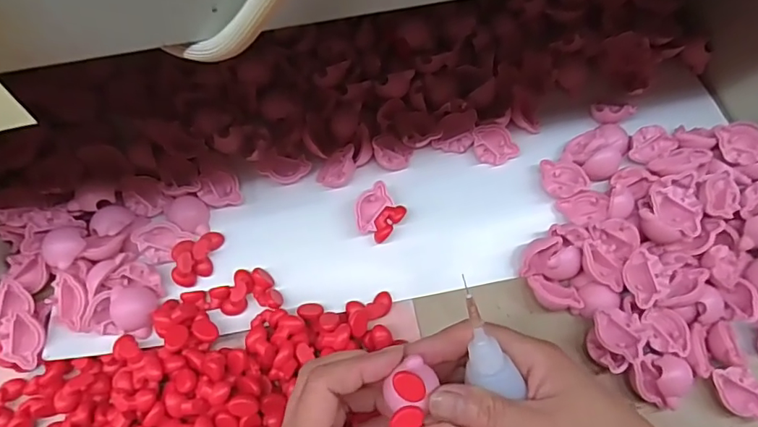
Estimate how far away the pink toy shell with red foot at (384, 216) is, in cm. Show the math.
Opposite edges: (360, 195), (392, 232)
Actual size ~ 3.5 cm
Size in the image = sqrt((392 - 360)**2 + (232 - 195)**2) = 49 px
Focal length ~ 510 px
Distance = focal length * actual size / size in the image = 510 * 3.5 / 49 = 36.4 cm
